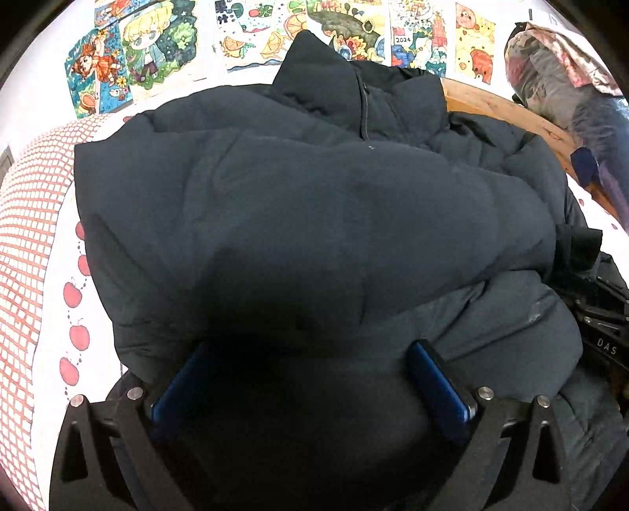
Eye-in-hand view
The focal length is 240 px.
Input: How do the point at <354, 438> and the point at <378, 374> compare, which is closer to the camera? Format: JSON
Output: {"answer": "point at <354, 438>"}
Input: From where this photo was taken, how far away is the point at <295, 196> (centimeters)? No need to be exact. Format: JSON
Output: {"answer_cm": 9}
Input: I'd like the distance from the camera to the point at <200, 103>. Use centimeters. No need to be exact. Format: JSON
Output: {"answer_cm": 14}
Input: Camera-to-point at <427, 405> range (centimeters)? No need to be exact. Format: JSON
Output: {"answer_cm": 8}
